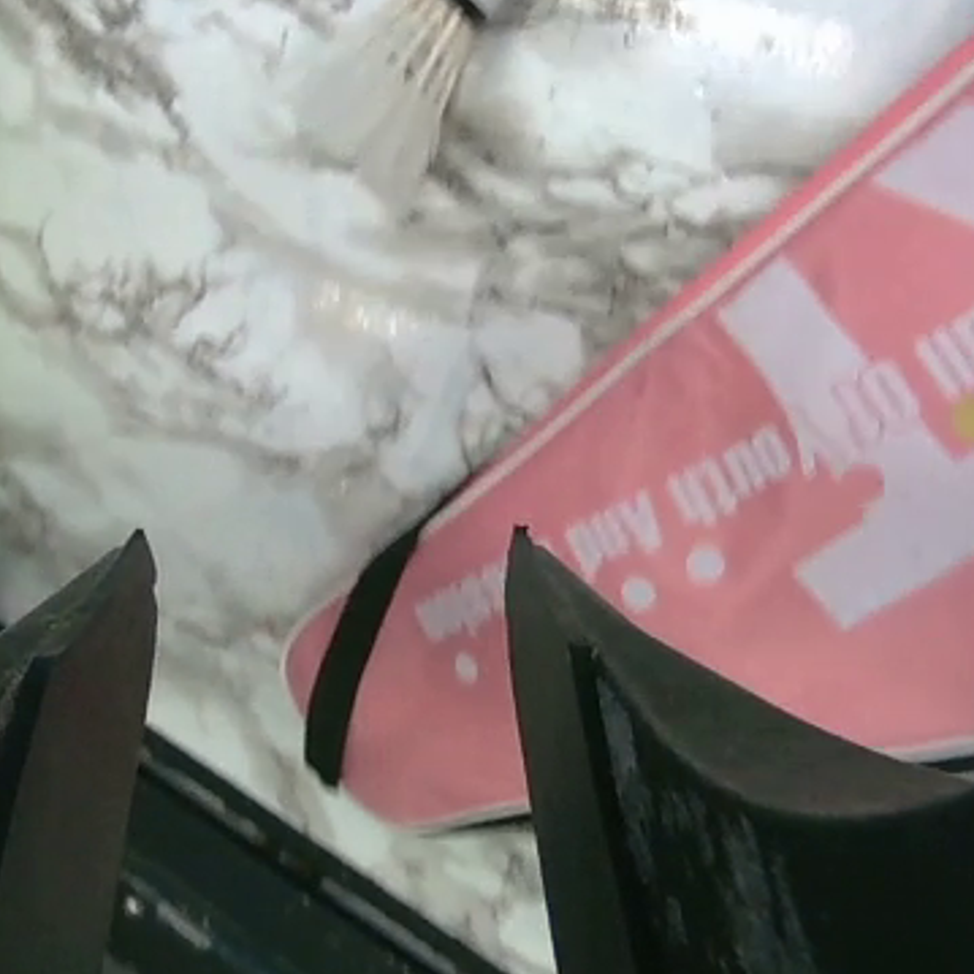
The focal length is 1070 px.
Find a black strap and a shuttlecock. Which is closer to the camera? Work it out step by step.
Black strap: at (348, 652), depth ≈ 41.9 cm
Shuttlecock: at (373, 107), depth ≈ 33.8 cm
Comparison: 33.8 < 41.9
Closer to the camera: shuttlecock
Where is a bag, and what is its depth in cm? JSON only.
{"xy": [896, 476], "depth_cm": 29.9}
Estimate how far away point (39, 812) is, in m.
0.10
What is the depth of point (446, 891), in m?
0.46
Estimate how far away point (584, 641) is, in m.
0.10
